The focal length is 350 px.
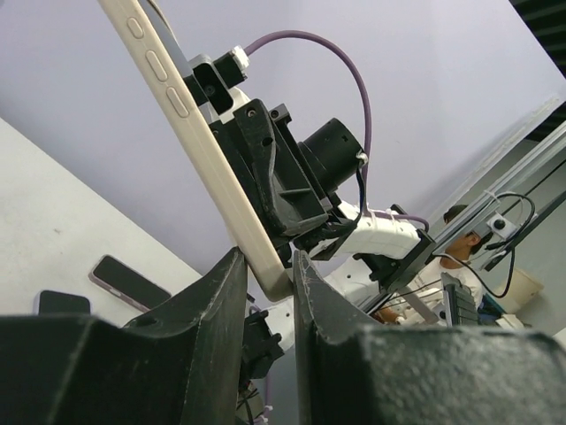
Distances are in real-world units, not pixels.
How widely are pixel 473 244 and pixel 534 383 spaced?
891 millimetres

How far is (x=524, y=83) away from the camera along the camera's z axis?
81.1 cm

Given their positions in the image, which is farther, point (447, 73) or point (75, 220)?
point (447, 73)

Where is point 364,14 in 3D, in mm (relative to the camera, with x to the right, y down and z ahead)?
(181, -436, 745)

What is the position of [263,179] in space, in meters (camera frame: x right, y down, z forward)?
(-0.011, -0.022, 0.203)

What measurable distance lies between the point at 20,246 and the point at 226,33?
0.560 metres

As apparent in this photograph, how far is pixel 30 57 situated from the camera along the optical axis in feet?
2.392

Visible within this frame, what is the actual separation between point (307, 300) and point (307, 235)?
10.32 inches

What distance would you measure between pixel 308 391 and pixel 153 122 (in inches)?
31.60

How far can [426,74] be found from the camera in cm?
79.0

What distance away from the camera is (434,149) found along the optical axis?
2.770 ft

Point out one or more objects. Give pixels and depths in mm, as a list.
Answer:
- cream case (202, 142): 126 mm

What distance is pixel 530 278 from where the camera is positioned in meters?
2.538

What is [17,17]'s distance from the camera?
2.316 ft

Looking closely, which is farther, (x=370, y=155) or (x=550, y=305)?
(x=550, y=305)

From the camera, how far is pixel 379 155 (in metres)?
0.840

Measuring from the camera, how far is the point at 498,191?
0.767 metres

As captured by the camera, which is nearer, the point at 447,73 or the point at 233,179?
the point at 233,179
